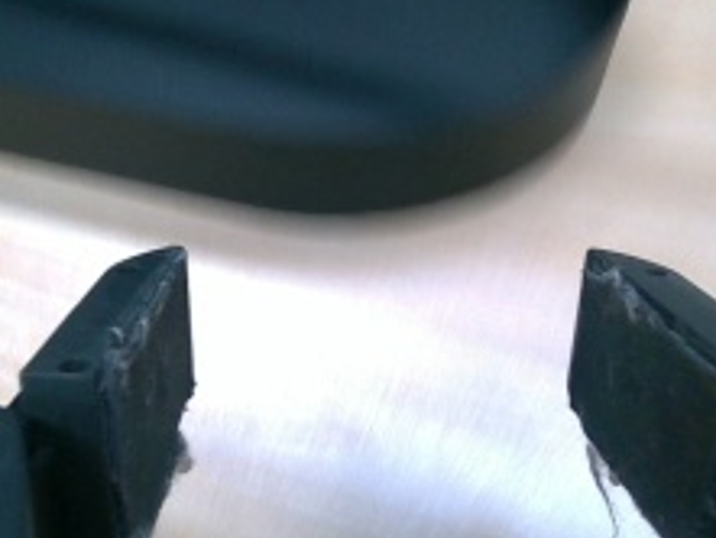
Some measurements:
Give the depth of the spot at (461, 105) relative to the camera. In centimeters, please. Tell me briefly.
Its depth is about 19.5 cm.
between the spot at (348, 442) and the spot at (549, 144) which is further from camera
Tell me briefly.
The spot at (549, 144) is the farther one.
So which is further, the spot at (507, 157) or the spot at (477, 21)? Tell me briefly.
I'd go with the spot at (477, 21).
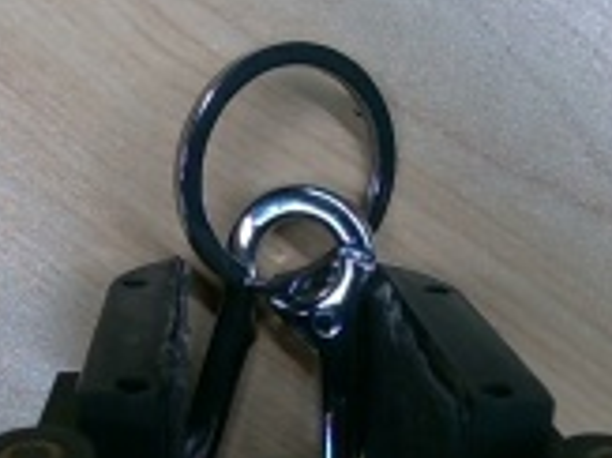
Give the depth of the spot at (84, 227) relative to the camera. In centimeters, please. Tell me briefly.
Its depth is about 10.4 cm.
